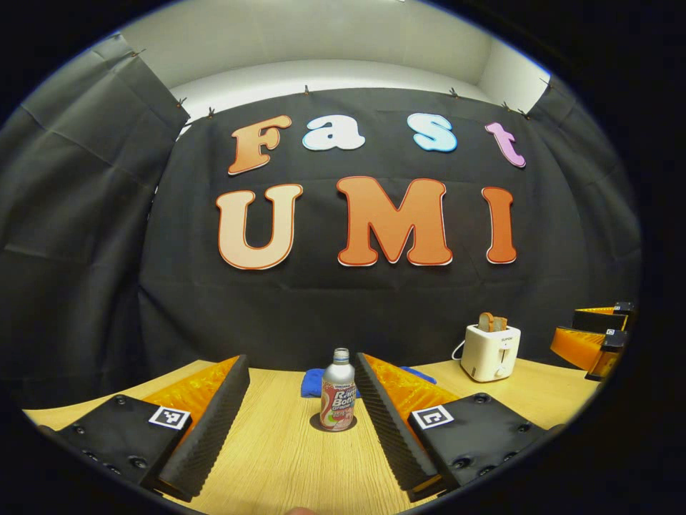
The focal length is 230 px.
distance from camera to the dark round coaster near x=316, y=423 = 13.8 inches
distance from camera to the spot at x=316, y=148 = 31.7 inches
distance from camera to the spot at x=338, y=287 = 26.9 inches
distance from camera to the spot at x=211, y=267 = 26.9 inches
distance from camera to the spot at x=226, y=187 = 30.8 inches
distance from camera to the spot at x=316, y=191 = 29.4 inches
